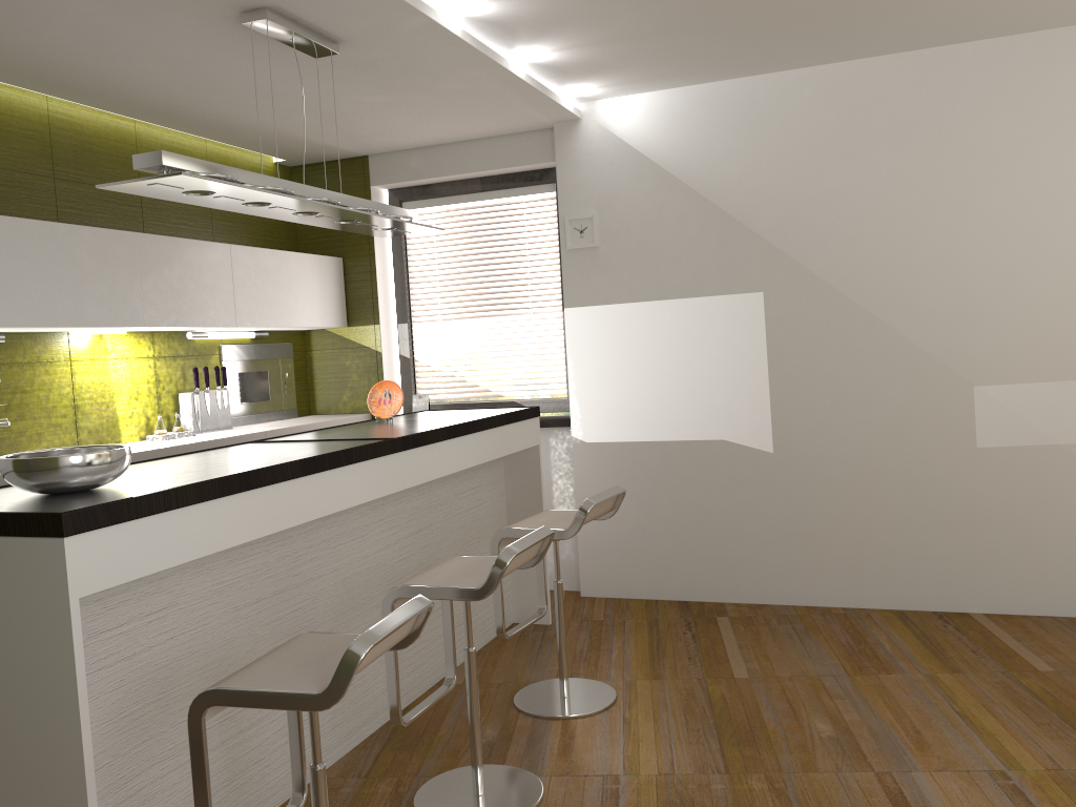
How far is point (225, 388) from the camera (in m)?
5.01
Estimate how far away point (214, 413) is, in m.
4.88
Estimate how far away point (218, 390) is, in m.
4.96
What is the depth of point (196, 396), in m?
4.81
